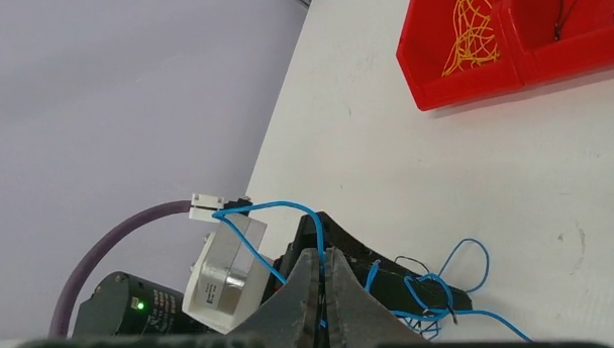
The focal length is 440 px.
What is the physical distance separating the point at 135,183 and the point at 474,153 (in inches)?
23.47

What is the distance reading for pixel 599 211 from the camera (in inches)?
12.33

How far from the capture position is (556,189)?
0.347 metres

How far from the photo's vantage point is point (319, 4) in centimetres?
88.0

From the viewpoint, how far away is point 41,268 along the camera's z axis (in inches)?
28.14

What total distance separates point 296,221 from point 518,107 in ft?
1.140

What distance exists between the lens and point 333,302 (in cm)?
9.3

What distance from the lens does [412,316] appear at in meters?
0.304

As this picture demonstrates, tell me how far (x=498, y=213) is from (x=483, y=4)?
246 mm

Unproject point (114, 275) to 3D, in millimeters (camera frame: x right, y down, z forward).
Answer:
(-124, 65, 280)

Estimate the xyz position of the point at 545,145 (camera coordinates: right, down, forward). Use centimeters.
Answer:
(20.8, -2.6, 37.0)

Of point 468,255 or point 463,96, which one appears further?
point 463,96

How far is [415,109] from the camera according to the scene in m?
0.525

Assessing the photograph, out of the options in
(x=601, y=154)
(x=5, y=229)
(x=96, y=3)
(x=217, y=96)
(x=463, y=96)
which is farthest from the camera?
(x=217, y=96)

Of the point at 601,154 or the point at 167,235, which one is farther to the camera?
the point at 167,235

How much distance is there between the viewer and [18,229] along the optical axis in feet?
2.290

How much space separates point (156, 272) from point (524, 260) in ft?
2.155

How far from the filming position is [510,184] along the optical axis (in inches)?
15.07

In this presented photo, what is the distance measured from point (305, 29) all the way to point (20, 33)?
1.590 feet

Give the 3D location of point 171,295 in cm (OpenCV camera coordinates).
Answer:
(-8.6, 7.6, 27.2)

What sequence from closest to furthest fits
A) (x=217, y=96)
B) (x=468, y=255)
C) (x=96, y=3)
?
1. (x=468, y=255)
2. (x=96, y=3)
3. (x=217, y=96)

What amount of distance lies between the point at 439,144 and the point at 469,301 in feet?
0.690

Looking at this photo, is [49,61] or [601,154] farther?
[49,61]
